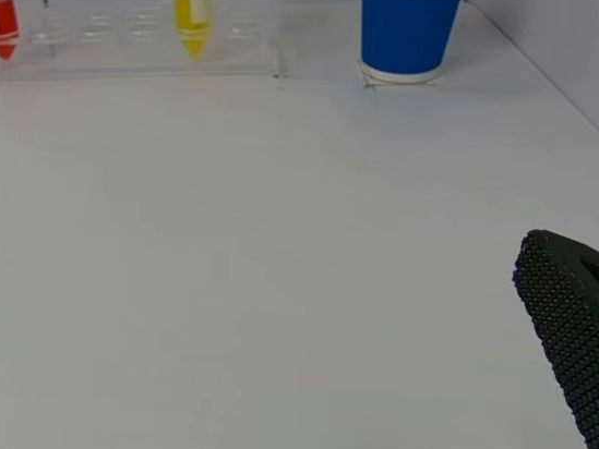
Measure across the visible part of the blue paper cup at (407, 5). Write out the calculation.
Physical size ≈ 6.3 cm
Endpoints: (363, 5), (458, 6)
Size in the image = √((458 - 363)² + (6 - 5)²) = 95 px
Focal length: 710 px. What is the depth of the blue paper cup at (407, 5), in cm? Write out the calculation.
Depth = focal length × physical size / size in the image = 710 × 6.3 / 95 = 47.1 cm
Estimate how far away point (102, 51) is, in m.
0.543
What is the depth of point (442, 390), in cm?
28.2
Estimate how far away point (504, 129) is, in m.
0.457
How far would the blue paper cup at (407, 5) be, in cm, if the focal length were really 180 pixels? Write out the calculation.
Depth = focal length × physical size / size in the image = 180 × 6.3 / 95 = 11.9 cm
